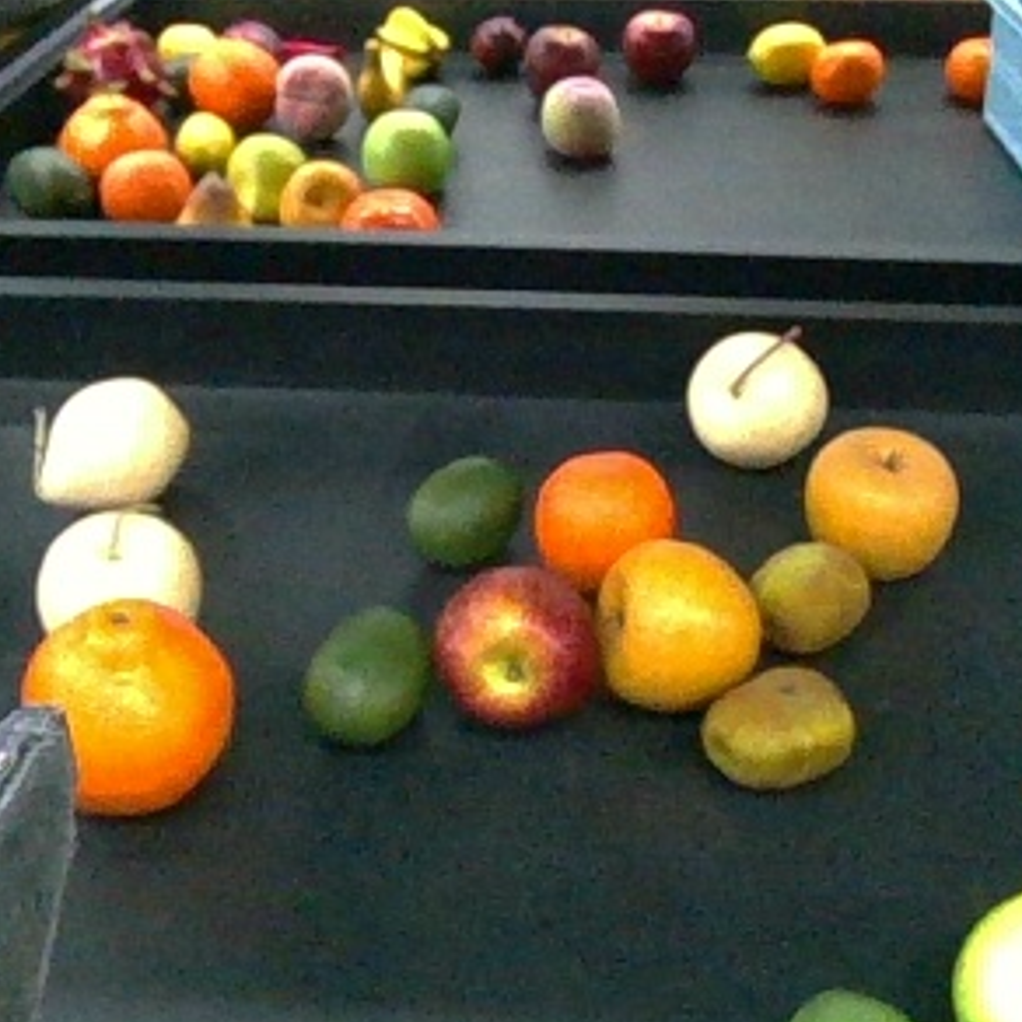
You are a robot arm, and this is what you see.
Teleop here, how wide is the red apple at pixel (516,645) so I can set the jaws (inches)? 3.1
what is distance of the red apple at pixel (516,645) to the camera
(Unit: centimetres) 69.0
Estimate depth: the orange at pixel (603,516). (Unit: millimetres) 768
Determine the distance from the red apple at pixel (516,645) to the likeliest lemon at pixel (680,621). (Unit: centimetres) 8.2
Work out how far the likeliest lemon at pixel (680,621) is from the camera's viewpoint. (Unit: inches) 27.0
